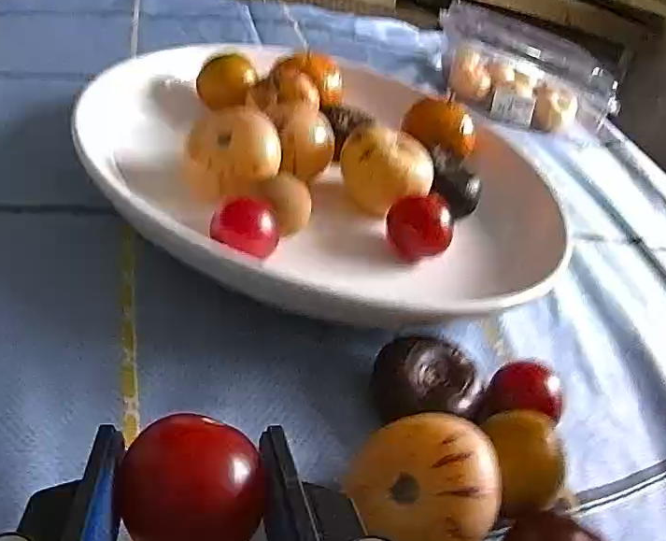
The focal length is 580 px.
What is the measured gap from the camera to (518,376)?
20.1cm

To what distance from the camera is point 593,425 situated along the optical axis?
0.231 metres

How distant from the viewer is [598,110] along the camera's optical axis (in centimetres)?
49.2

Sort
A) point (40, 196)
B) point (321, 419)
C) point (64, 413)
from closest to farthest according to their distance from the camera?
point (64, 413)
point (321, 419)
point (40, 196)

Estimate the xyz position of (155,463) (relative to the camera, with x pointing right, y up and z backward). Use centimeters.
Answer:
(-3.2, -3.7, -10.0)

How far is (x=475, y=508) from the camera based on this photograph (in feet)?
0.459

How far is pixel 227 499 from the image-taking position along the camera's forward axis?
0.102m

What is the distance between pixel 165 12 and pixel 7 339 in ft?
1.401

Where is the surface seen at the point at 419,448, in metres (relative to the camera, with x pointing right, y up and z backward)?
(0.025, -0.047, -0.149)

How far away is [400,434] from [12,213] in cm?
19.0

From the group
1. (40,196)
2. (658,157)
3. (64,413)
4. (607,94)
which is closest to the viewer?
(64,413)

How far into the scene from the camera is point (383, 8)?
4.381 ft

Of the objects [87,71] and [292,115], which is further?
[87,71]

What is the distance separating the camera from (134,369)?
0.185 metres

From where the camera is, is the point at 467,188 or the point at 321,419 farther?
the point at 467,188

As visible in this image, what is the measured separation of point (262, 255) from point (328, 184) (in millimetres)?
93

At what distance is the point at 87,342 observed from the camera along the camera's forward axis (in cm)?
18.7

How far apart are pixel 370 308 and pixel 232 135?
0.349 ft

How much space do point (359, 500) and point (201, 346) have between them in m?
0.084

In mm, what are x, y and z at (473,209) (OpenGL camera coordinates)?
(77, 33, -305)

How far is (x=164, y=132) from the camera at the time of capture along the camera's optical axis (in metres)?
0.299

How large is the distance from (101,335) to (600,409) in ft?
0.712

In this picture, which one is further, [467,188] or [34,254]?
[467,188]
